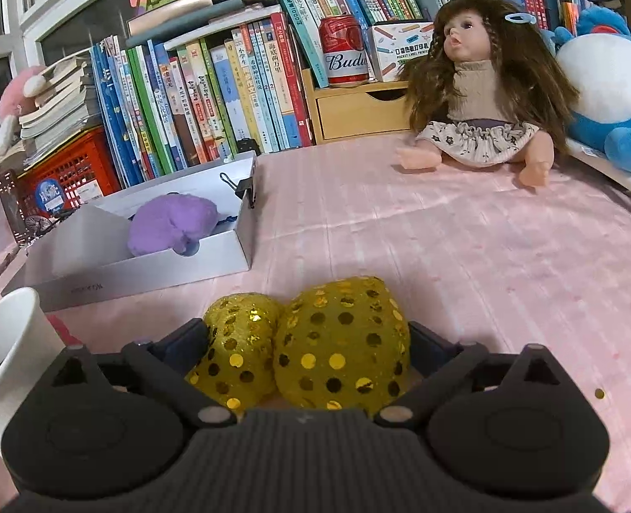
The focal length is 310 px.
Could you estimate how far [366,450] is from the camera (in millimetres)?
47

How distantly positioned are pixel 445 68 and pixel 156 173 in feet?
1.63

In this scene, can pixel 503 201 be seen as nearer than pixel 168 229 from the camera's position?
No

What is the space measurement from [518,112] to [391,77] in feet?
0.74

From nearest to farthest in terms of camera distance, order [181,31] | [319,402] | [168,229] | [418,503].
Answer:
[418,503], [319,402], [168,229], [181,31]

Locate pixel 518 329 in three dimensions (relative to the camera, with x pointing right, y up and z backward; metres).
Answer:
(0.111, -0.040, -0.142)

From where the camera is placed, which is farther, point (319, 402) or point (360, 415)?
point (319, 402)

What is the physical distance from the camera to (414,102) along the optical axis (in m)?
0.44

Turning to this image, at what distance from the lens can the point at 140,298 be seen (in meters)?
0.22

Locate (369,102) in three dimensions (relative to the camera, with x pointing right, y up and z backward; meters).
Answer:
(0.085, 0.240, -0.442)

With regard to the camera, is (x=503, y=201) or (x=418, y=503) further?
(x=503, y=201)

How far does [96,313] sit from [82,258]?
50 millimetres

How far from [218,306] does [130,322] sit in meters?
0.11

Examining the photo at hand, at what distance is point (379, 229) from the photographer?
9.64 inches

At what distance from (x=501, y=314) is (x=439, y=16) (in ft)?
1.21

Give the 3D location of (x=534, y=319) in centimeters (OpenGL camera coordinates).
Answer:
(12.5, -3.6, -14.4)

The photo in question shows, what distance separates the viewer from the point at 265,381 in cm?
12.0

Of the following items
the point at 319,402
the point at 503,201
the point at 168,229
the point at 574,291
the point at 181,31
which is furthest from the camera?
the point at 181,31

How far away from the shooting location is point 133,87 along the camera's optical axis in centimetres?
41.0

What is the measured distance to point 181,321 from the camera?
0.19 metres

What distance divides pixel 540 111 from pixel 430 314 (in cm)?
26.1

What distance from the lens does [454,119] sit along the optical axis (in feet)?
1.07

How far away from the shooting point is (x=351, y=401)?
3.94 inches
